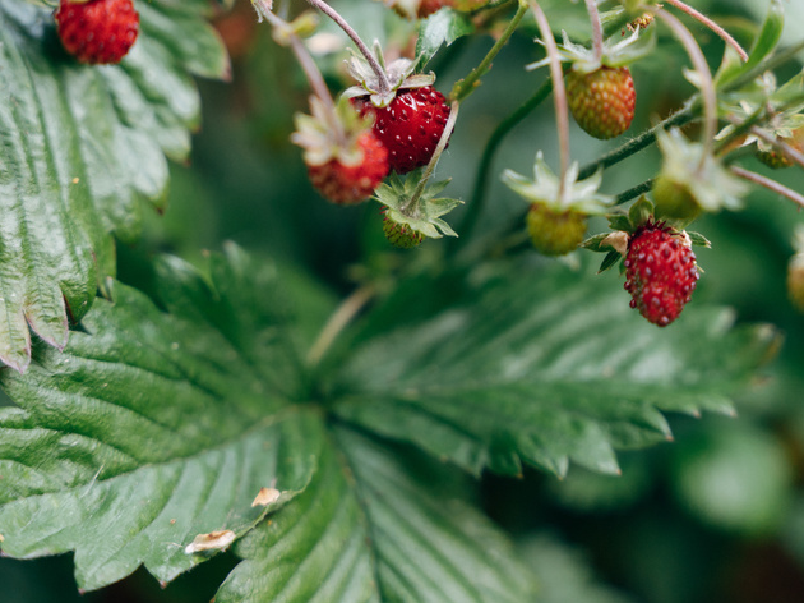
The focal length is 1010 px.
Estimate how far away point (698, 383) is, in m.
0.172
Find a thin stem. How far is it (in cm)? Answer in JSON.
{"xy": [557, 87], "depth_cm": 11.7}
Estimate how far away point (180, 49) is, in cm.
16.6
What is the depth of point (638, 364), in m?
0.176
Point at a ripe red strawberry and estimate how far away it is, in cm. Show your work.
Pixel: (660, 272)
Opposite edges: (656, 220), (662, 326)
Apparent size = √((662 − 656)² + (326 − 220)²) = 106 px
Actual size ≈ 1.3 cm
Distance = focal length × actual size / apparent size = 1010 × 1.3 / 106 = 12.4 cm
